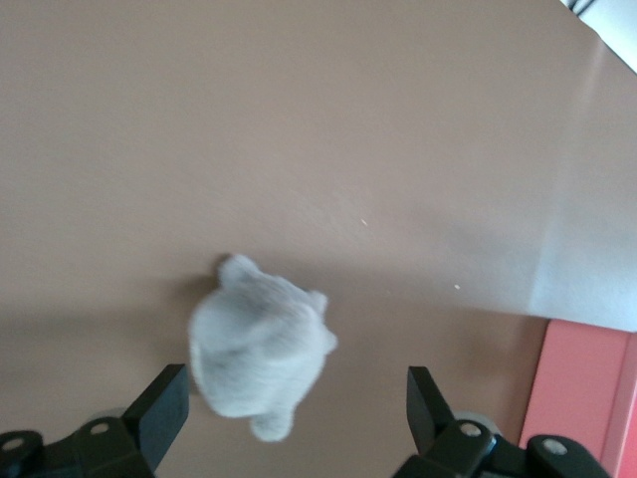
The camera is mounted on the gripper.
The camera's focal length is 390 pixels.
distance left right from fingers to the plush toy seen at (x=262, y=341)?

Left: 20 millimetres

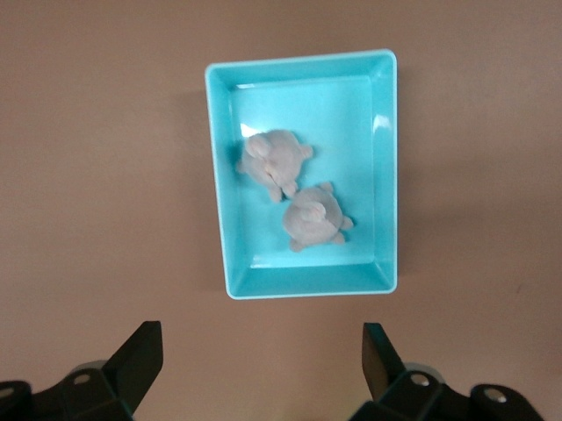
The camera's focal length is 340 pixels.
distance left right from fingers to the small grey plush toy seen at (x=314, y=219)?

Right: 53 millimetres

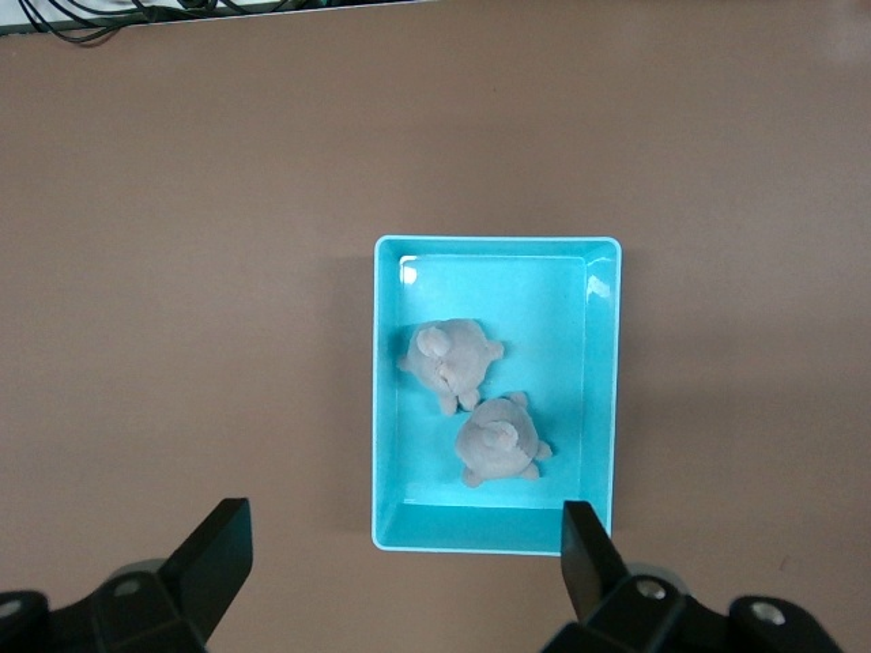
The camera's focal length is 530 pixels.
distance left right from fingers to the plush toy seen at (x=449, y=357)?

Right: 20 millimetres

